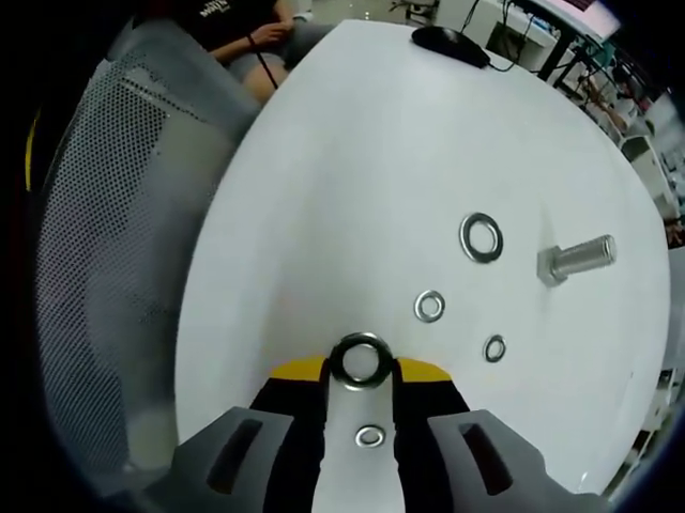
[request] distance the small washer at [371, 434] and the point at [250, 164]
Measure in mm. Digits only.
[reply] 204
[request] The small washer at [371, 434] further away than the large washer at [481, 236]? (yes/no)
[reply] No
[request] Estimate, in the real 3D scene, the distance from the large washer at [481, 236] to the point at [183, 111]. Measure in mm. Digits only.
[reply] 243
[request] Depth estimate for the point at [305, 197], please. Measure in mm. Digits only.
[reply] 140
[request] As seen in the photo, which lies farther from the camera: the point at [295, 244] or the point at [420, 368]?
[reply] point at [295, 244]
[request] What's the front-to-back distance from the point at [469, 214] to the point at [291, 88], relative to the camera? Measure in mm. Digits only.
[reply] 29
